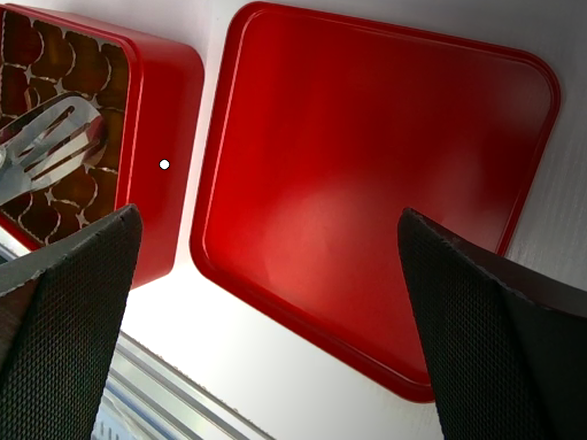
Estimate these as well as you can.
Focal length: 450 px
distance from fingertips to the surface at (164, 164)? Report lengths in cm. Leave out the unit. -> 16.9
